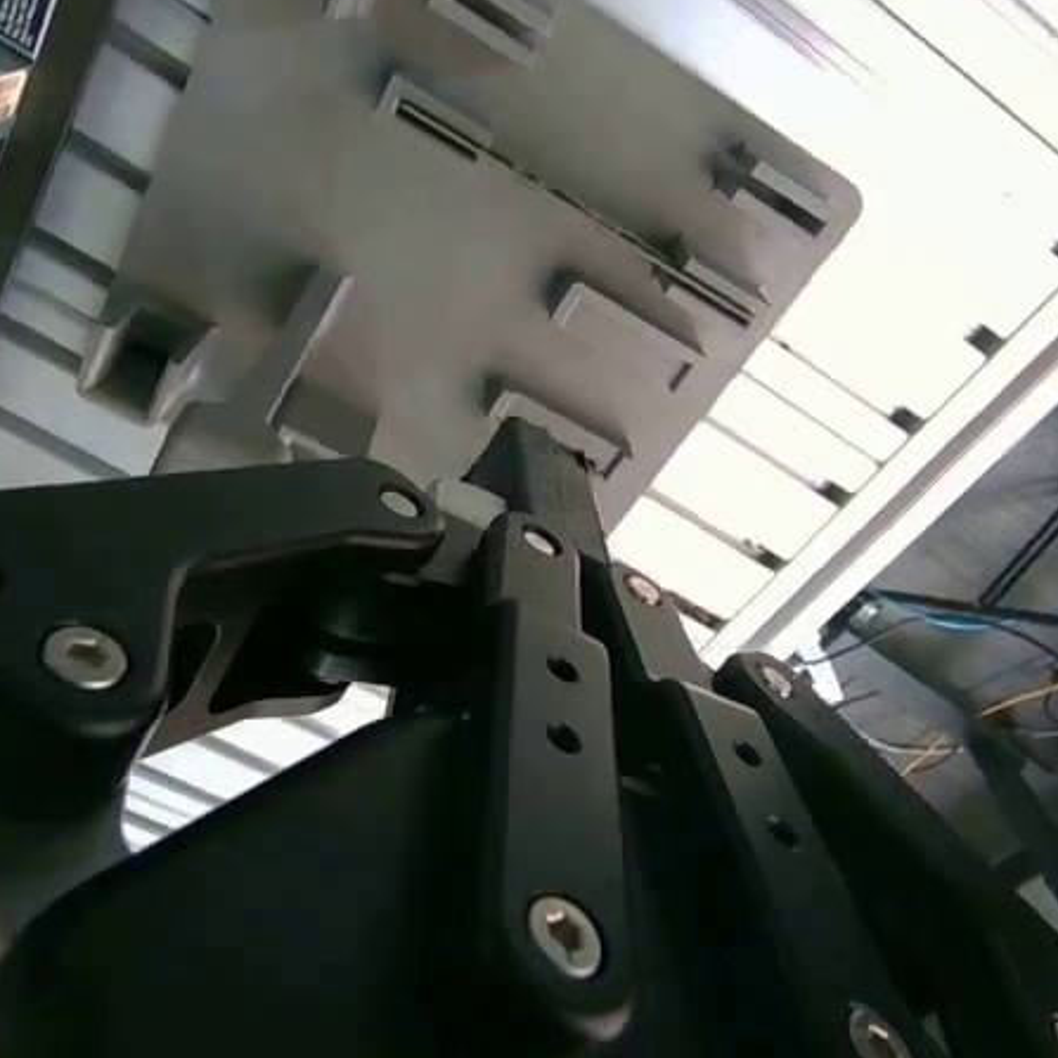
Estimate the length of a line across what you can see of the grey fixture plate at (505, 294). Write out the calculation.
Real span: about 21.7 cm
Opposite edges: (183, 98), (752, 350)
Apparent span = sqrt((752 - 183)^2 + (350 - 98)^2) = 622 px
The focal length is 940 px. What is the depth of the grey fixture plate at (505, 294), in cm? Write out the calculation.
Distance from the camera = focal length * real span / apparent span = 940 * 21.7 / 622 = 32.8 cm
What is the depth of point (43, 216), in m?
0.34
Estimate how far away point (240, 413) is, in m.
0.23
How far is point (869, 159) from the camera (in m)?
0.32
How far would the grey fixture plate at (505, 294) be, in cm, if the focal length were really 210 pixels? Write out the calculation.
Distance from the camera = focal length * real span / apparent span = 210 * 21.7 / 622 = 7.3 cm
